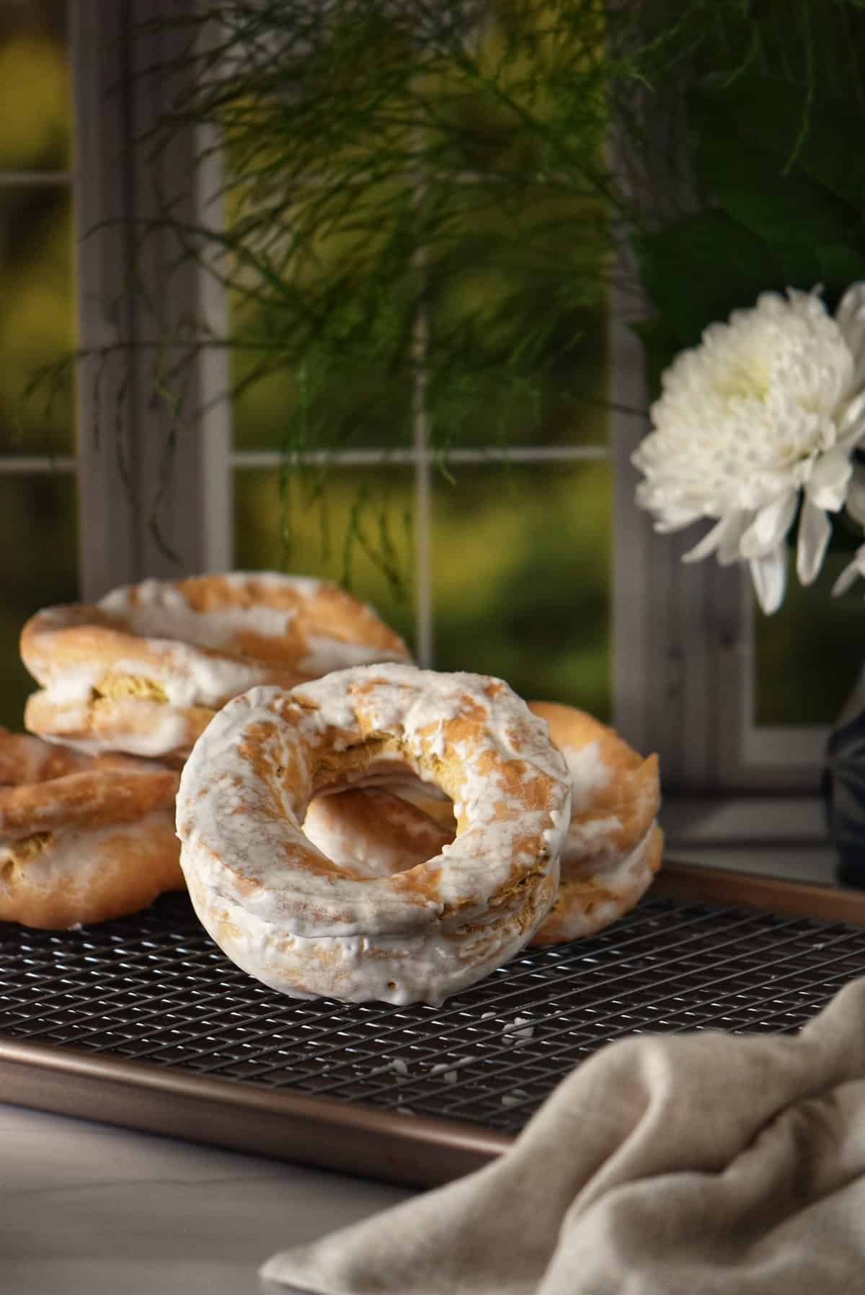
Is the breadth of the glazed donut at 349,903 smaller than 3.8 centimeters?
no
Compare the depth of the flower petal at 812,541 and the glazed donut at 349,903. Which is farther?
flower petal
